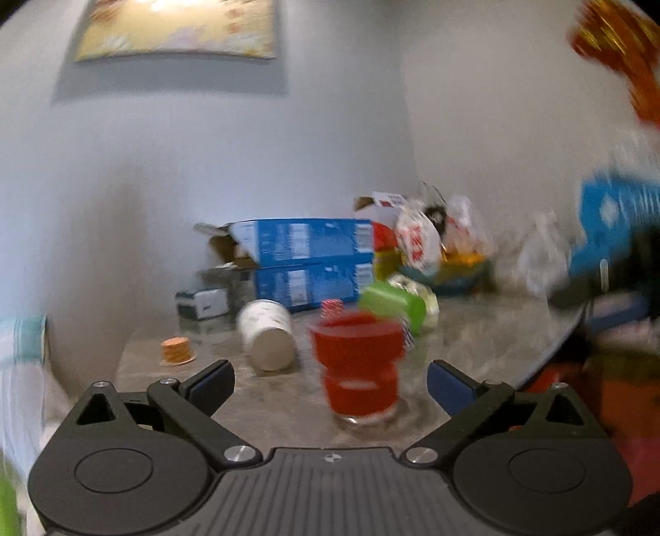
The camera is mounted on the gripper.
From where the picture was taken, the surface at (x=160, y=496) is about 4.1 centimetres away.
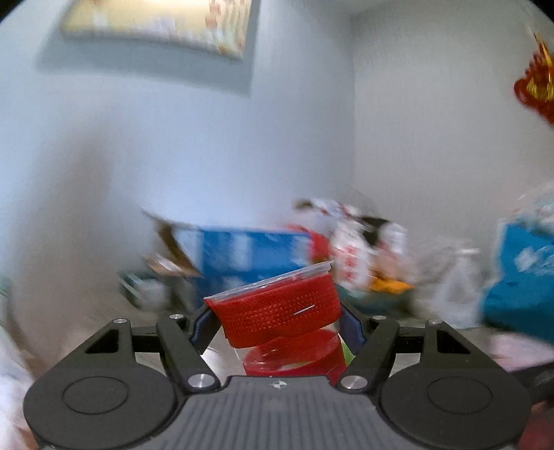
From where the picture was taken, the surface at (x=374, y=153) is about 109.4 centimetres away.
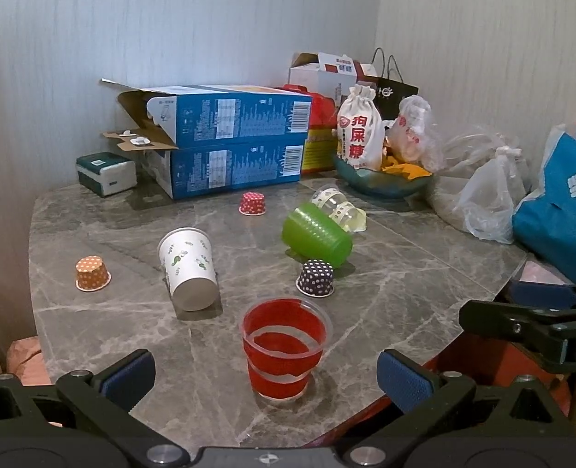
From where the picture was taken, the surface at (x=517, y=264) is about 57.2 centimetres away.
